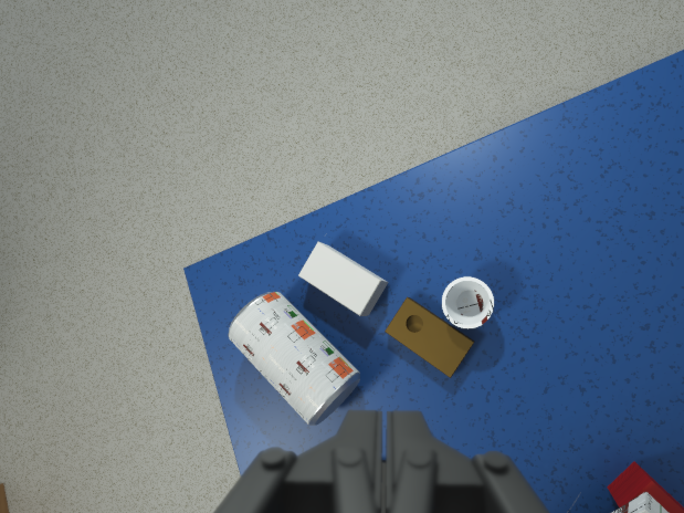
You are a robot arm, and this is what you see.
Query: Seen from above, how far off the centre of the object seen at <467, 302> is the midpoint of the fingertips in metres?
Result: Roughly 0.037 m
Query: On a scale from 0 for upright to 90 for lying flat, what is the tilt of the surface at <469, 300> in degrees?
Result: Roughly 90°
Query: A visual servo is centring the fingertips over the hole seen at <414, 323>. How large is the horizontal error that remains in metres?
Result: Roughly 0.056 m
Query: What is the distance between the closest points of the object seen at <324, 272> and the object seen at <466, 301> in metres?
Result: Roughly 0.060 m
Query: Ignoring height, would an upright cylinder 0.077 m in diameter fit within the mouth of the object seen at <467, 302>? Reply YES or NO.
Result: NO
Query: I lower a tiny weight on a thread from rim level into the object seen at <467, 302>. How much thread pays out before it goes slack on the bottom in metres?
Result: Roughly 0.031 m
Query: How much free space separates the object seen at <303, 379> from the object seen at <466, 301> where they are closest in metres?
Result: Roughly 0.098 m
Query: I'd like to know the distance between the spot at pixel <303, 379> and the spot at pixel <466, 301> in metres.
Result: Roughly 0.168 m
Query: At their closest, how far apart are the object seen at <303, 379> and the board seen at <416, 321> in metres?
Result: Roughly 0.044 m
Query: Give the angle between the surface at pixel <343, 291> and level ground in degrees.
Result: Roughly 0°
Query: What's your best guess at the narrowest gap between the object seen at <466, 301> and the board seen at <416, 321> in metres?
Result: Roughly 0.009 m
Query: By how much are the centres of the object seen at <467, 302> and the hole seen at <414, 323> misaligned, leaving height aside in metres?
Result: Roughly 0.055 m
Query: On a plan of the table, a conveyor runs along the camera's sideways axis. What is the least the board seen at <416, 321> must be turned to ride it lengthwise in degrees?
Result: Roughly 34°
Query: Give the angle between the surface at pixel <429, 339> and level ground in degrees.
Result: Roughly 0°
